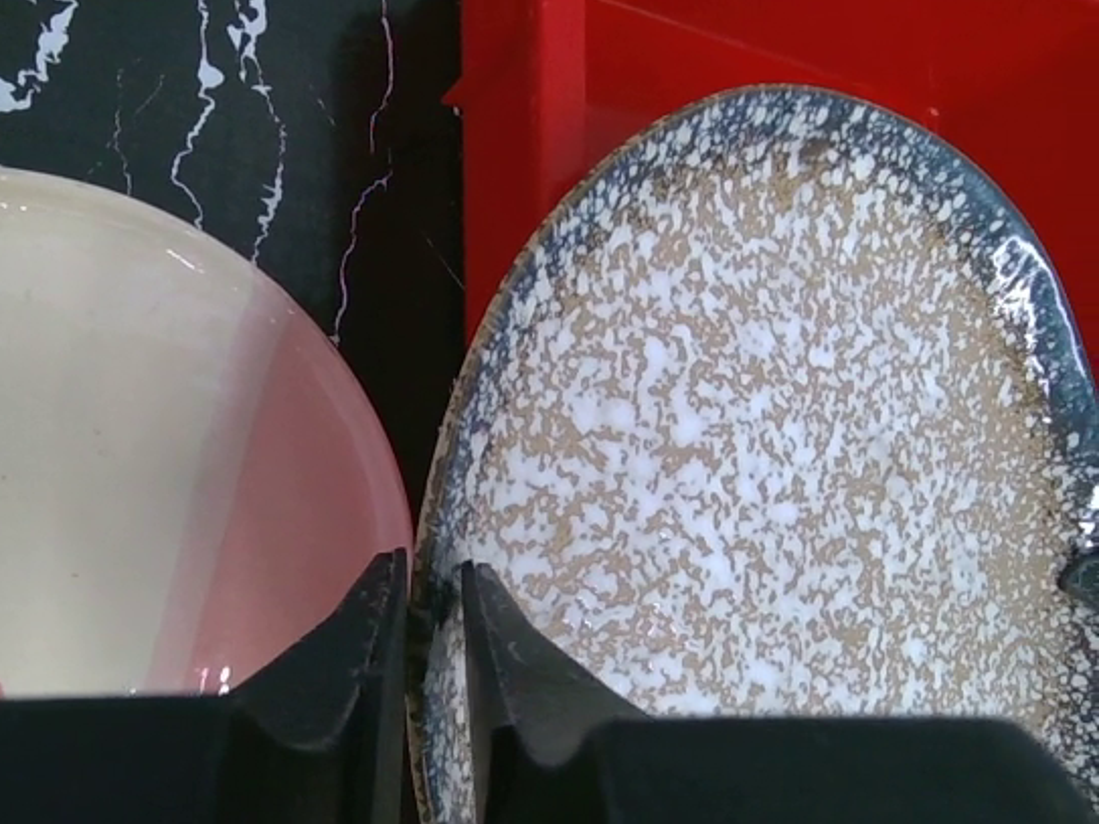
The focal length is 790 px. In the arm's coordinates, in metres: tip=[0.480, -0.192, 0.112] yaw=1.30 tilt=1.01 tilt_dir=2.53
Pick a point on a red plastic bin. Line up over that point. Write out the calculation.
Red plastic bin: pixel (569, 67)
Spot straight below the gripper: (444, 581)
Offset right in the picture ≈ 0.039 m
Offset up in the picture ≈ 0.121 m
Picture right, in the arm's axes = (cos(yaw), sin(yaw)) = (cos(1.30), sin(1.30)) = (0.267, 0.964)
Picture up, in the arm's axes = (-sin(yaw), cos(yaw)) = (-0.964, 0.267)
Move = offset right · picture right + offset up · picture up = 0.039 · (0.267, 0.964) + 0.121 · (-0.964, 0.267) = (-0.106, 0.070) m
Goal = tip + move = (0.480, -0.192) + (-0.106, 0.070) = (0.374, -0.122) m
Distance to move = √((-0.106)² + 0.070²) = 0.127 m
Already lined up (within 0.02 m)? 0.127 ≥ 0.02, so no
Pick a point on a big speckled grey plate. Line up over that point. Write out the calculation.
Big speckled grey plate: pixel (974, 219)
Spot straight below the gripper: (444, 581)
Offset right in the picture ≈ 0.169 m
Offset up in the picture ≈ 0.103 m
Picture right, in the arm's axes = (cos(yaw), sin(yaw)) = (cos(1.30), sin(1.30)) = (0.267, 0.964)
Picture up, in the arm's axes = (-sin(yaw), cos(yaw)) = (-0.964, 0.267)
Move = offset right · picture right + offset up · picture up = 0.169 · (0.267, 0.964) + 0.103 · (-0.964, 0.267) = (-0.054, 0.190) m
Goal = tip + move = (0.480, -0.192) + (-0.054, 0.190) = (0.426, -0.002) m
Distance to move = √((-0.054)² + 0.190²) = 0.198 m
Already lined up (within 0.02 m)? 0.198 ≥ 0.02, so no
